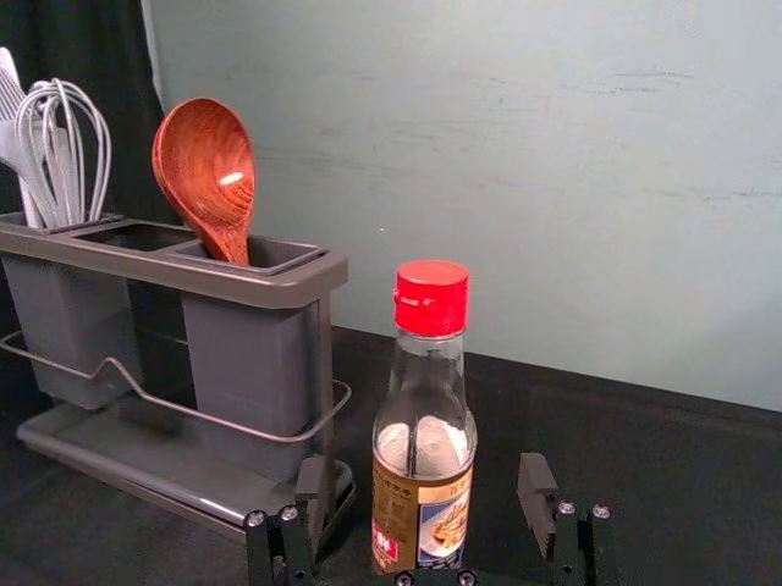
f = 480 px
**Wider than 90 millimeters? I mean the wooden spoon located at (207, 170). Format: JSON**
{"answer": false}

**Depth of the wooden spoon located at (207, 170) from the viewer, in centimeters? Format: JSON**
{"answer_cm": 26.0}

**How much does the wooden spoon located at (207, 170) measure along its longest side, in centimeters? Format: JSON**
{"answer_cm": 7.6}

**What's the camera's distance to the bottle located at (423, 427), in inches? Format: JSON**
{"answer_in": 7.9}

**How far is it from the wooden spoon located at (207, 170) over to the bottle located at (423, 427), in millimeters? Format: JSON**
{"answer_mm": 178}

